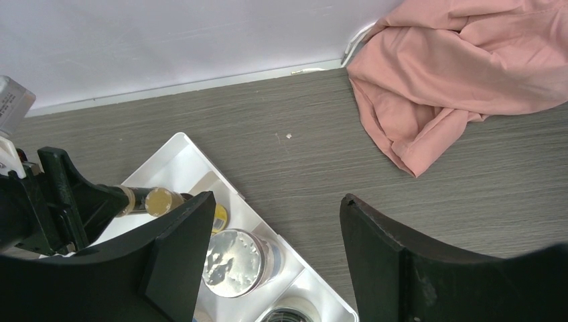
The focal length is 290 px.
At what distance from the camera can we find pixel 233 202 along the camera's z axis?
1.375ft

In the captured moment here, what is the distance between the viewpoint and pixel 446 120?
363 mm

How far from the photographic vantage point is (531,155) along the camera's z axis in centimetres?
38.2

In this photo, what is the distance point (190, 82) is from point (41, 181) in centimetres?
32.7

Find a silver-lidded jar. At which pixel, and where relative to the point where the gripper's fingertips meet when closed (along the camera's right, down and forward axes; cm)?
(233, 261), offset (-3.7, 6.5, 9.9)

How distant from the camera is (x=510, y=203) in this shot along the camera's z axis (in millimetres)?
368

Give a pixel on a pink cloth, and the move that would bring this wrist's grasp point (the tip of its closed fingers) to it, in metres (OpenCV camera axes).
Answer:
(462, 67), offset (0.211, -0.129, 0.179)

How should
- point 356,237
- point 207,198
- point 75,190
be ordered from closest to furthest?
point 356,237 < point 207,198 < point 75,190

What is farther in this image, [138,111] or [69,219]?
[138,111]

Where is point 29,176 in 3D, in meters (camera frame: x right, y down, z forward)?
(-0.193, 0.009, 0.220)

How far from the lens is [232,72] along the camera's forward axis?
50.0 centimetres

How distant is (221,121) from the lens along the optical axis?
0.467m

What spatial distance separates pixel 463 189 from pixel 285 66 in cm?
33.0

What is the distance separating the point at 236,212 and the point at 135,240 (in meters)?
0.333

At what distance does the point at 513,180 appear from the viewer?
1.234ft

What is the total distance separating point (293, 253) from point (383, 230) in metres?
0.275

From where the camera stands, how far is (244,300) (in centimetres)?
37.7

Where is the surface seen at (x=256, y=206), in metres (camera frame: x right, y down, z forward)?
(-0.034, 0.061, 0.417)

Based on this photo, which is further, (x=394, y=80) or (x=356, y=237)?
(x=394, y=80)
